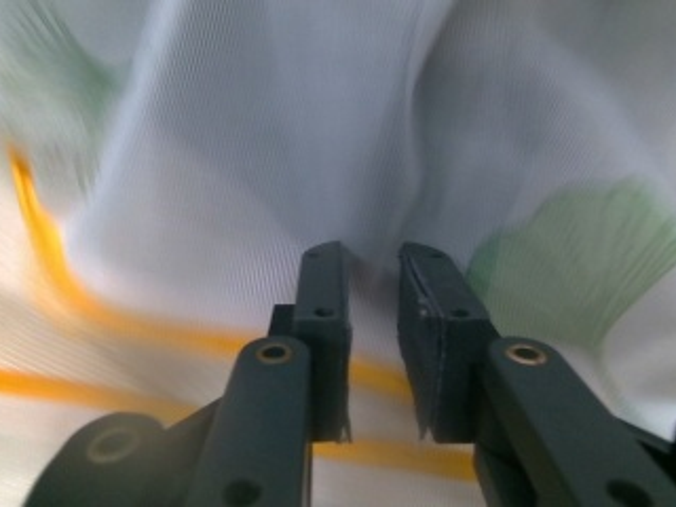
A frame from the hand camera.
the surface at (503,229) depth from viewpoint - 11.1 cm
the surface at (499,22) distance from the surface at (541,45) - 1.0 cm
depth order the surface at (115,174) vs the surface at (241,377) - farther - The surface at (115,174)
